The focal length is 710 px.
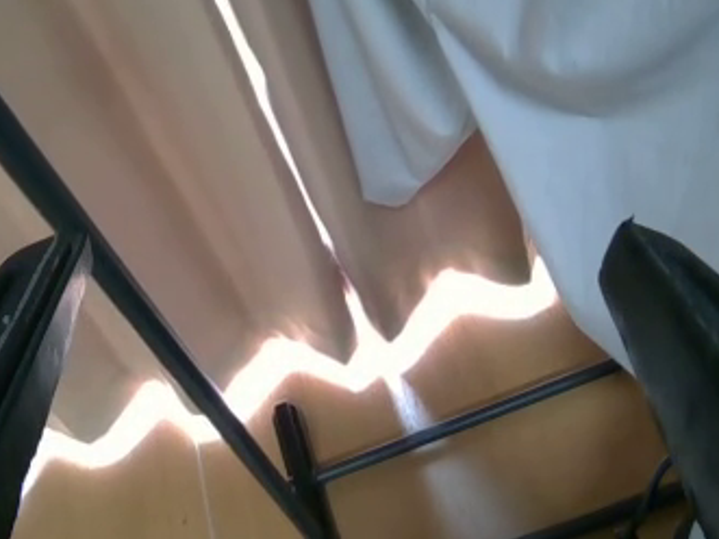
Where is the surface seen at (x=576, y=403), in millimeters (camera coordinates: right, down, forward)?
(247, 153, 831)

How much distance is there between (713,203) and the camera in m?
0.374

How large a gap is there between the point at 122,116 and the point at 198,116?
0.066 m

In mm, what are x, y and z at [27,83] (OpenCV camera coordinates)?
(-245, -138, 504)

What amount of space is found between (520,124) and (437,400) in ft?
1.580

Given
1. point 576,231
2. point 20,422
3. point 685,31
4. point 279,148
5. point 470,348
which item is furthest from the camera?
point 470,348

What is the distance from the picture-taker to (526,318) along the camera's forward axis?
2.968 feet

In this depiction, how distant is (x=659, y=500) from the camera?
2.493 feet

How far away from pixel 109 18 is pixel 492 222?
0.525 metres

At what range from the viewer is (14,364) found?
113mm

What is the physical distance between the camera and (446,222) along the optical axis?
867mm

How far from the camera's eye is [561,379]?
84.2cm

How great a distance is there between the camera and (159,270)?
69.4cm

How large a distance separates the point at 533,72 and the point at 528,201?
0.347 ft

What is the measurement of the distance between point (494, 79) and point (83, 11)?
28.5cm

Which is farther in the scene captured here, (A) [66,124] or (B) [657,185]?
(A) [66,124]

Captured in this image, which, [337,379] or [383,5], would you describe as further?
[337,379]

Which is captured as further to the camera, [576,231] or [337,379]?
[337,379]

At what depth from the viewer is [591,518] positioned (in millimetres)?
753

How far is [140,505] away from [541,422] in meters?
0.498

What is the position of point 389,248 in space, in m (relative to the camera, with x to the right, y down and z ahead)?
(0.035, -0.025, 0.849)

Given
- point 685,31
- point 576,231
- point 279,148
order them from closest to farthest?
point 685,31 → point 576,231 → point 279,148

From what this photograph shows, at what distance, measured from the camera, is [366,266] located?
33.02 inches
